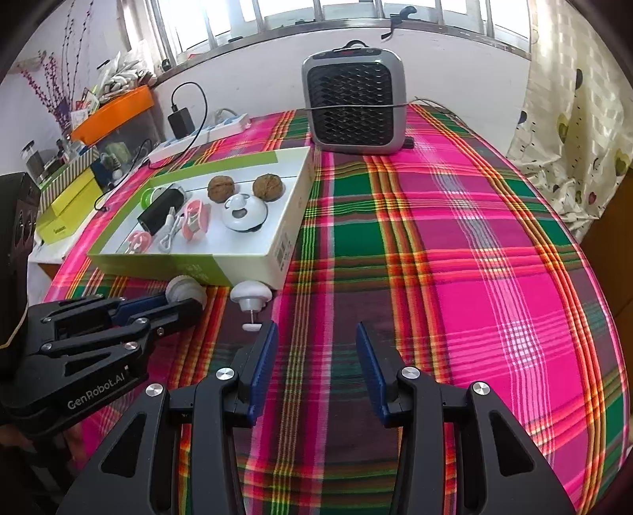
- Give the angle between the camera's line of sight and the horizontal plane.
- 48°
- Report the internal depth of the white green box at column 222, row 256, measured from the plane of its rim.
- 35 mm
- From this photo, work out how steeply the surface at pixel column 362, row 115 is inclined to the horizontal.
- 84°
